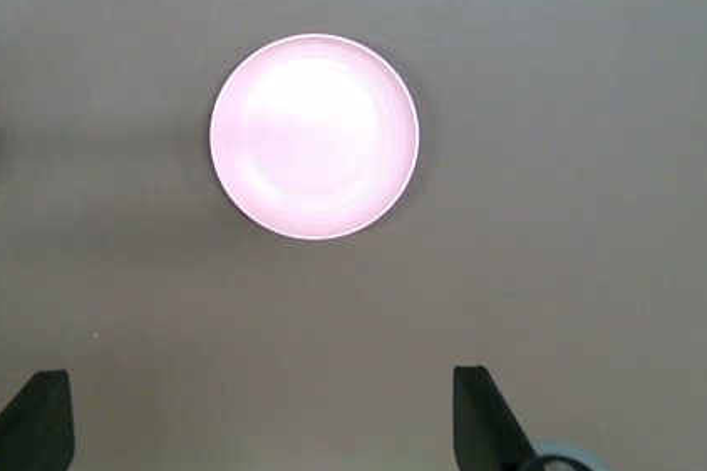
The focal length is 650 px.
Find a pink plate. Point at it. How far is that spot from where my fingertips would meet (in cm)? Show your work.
Where the fingertips would meet: pixel (263, 379), depth ≈ 16.4 cm
Pink plate: pixel (314, 136), depth ≈ 62.6 cm
Ahead = object depth - fingertip depth = 62.6 - 16.4 = 46.2 cm
Right of the fingertips ≈ 1.9 cm
Down from the fingertips ≈ -6.6 cm
Distance = √(ahead² + right² + down²) = √(46.2² + 1.9² + (-6.6)²) = 46.7 cm
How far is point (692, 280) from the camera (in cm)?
65.5
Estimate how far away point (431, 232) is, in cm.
64.9
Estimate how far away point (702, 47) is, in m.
0.611
